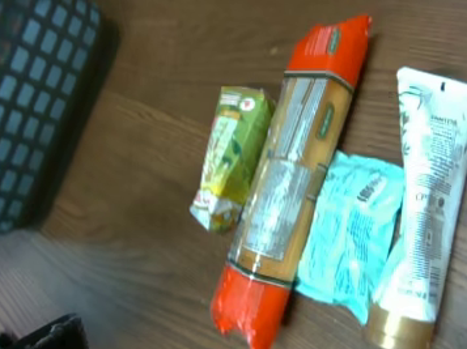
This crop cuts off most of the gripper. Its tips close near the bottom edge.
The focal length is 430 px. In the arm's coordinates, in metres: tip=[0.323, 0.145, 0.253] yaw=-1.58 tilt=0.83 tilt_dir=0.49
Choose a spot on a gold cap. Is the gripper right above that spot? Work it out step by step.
Gold cap: pixel (400, 332)
Going straight down, the gripper lands at: (439, 316)
Gap right in the picture: about -0.023 m
Gap up in the picture: about -0.010 m
Picture right, in the arm's axes = (cos(yaw), sin(yaw)) = (cos(-1.58), sin(-1.58)) = (-0.009, -1.000)
Picture up, in the arm's axes = (-sin(yaw), cos(yaw)) = (1.000, -0.009)
Move = gap right * picture right + gap up * picture up = -0.023 * (-0.009, -1.000) + (-0.010) * (1.000, -0.009) = (-0.010, 0.023) m
Target = tip + move = (0.323, 0.145) + (-0.010, 0.023) = (0.313, 0.168) m
Length of the move = sqrt((-0.010)^2 + 0.023^2) = 0.025 m
Lined up (within 0.02 m)? 0.025 >= 0.02, so no
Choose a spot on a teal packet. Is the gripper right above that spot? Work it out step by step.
Teal packet: pixel (349, 230)
Going straight down, the gripper lands at: (439, 316)
Gap right in the picture: about -0.062 m
Gap up in the picture: about 0.064 m
Picture right, in the arm's axes = (cos(yaw), sin(yaw)) = (cos(-1.58), sin(-1.58)) = (-0.009, -1.000)
Picture up, in the arm's axes = (-sin(yaw), cos(yaw)) = (1.000, -0.009)
Move = gap right * picture right + gap up * picture up = -0.062 * (-0.009, -1.000) + 0.064 * (1.000, -0.009) = (0.065, 0.061) m
Target = tip + move = (0.323, 0.145) + (0.065, 0.061) = (0.388, 0.206) m
Length of the move = sqrt(0.065^2 + 0.061^2) = 0.089 m
Lined up (within 0.02 m)? 0.089 >= 0.02, so no
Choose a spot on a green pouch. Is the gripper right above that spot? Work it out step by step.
Green pouch: pixel (233, 157)
Going straight down, the gripper lands at: (439, 316)
Gap right in the picture: about -0.170 m
Gap up in the picture: about 0.141 m
Picture right, in the arm's axes = (cos(yaw), sin(yaw)) = (cos(-1.58), sin(-1.58)) = (-0.009, -1.000)
Picture up, in the arm's axes = (-sin(yaw), cos(yaw)) = (1.000, -0.009)
Move = gap right * picture right + gap up * picture up = -0.170 * (-0.009, -1.000) + 0.141 * (1.000, -0.009) = (0.143, 0.169) m
Target = tip + move = (0.323, 0.145) + (0.143, 0.169) = (0.466, 0.314) m
Length of the move = sqrt(0.143^2 + 0.169^2) = 0.221 m
Lined up (within 0.02 m)? 0.221 >= 0.02, so no
